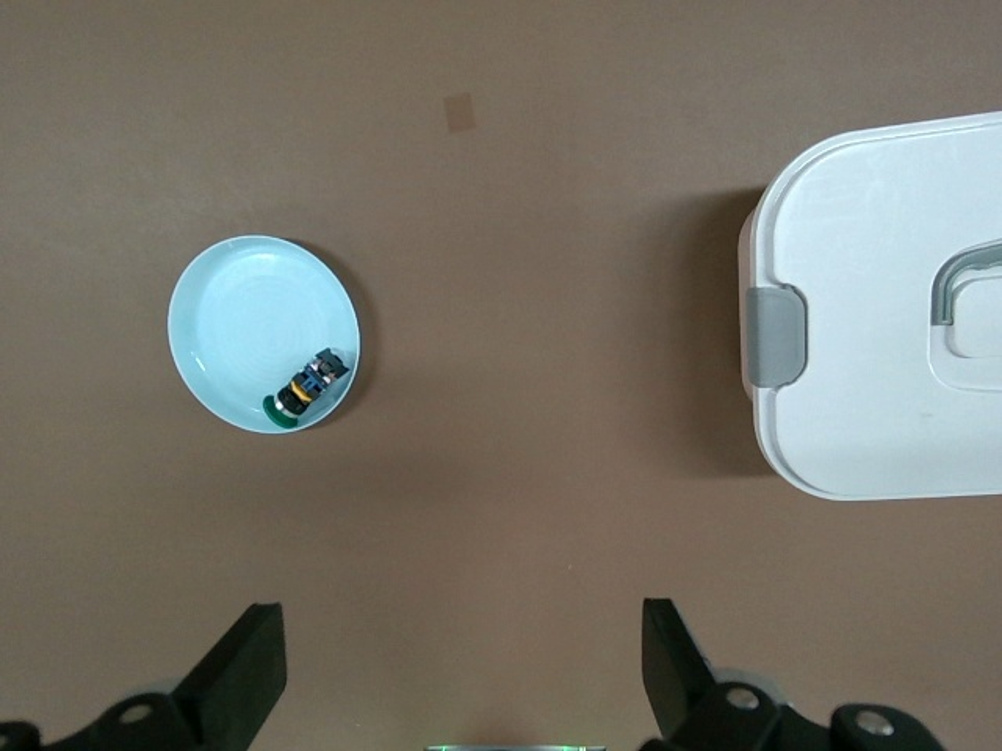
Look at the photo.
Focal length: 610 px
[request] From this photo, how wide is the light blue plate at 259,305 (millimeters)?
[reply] roughly 184 millimeters
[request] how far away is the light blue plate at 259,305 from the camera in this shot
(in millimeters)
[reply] roughly 570 millimeters
